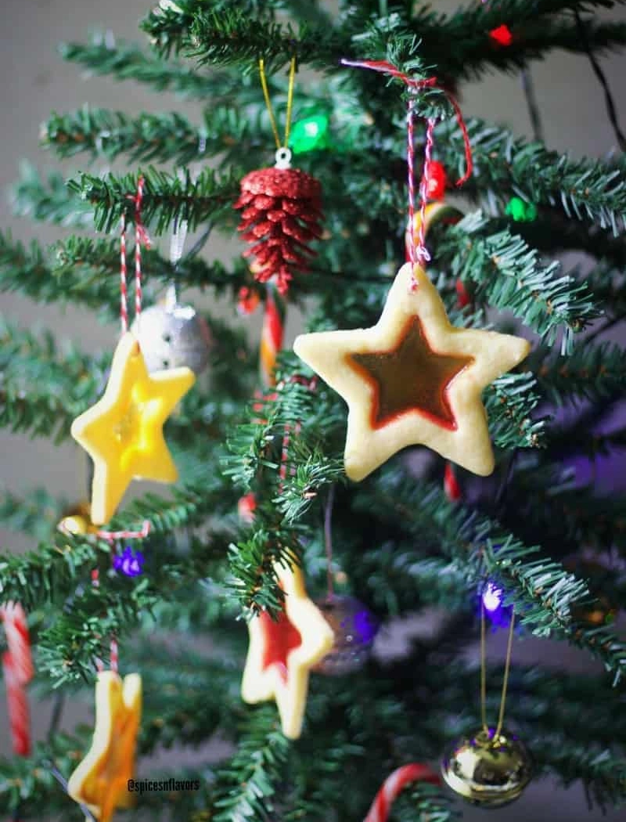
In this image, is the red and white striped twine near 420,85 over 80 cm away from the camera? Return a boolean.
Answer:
false
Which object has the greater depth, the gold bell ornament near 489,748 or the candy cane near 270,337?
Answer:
the candy cane
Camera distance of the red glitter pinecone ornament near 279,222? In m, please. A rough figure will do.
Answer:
0.46 m
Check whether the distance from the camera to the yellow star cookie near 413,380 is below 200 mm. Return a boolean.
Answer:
false
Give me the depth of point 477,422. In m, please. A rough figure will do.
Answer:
0.43 m
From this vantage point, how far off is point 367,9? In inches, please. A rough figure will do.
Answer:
19 in
